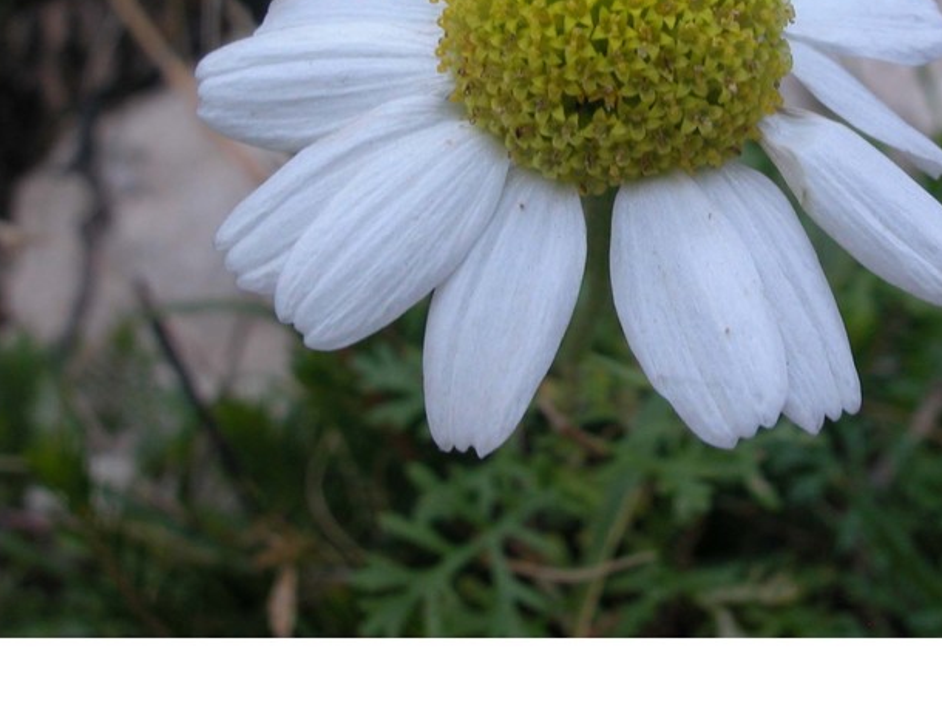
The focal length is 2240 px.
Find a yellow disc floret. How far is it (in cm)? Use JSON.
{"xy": [613, 20], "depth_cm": 10.1}
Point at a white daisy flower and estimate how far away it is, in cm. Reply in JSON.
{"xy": [575, 110], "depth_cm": 10.1}
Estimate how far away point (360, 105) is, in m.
0.10
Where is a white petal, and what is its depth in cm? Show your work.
Pixel: (695, 309)
Opposite edges: (646, 179), (745, 436)
Apparent span = √((745 - 646)² + (436 - 179)²) = 275 px
Physical span ≈ 1.2 cm
Depth = focal length × physical span / apparent span = 2240 × 1.2 / 275 = 9.8 cm
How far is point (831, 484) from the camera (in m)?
0.15
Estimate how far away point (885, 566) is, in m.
0.14
